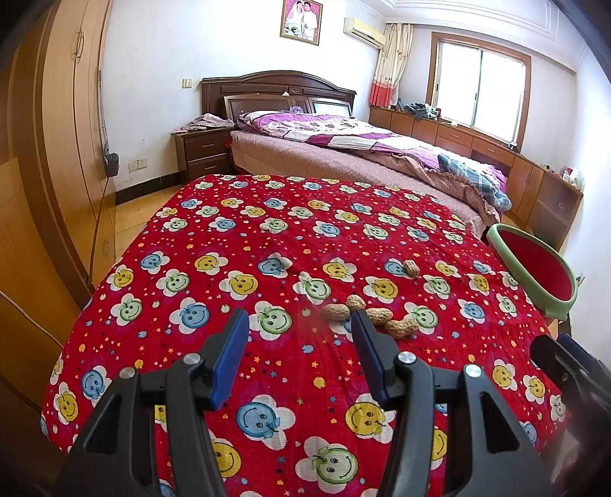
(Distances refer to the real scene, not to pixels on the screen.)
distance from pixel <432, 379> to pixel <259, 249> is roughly 0.24 metres
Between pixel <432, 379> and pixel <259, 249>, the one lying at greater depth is pixel <259, 249>.
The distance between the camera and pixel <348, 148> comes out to 1.22 metres.
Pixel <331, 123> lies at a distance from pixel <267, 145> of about 0.98 metres.
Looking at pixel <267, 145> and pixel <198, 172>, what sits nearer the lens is pixel <267, 145>.
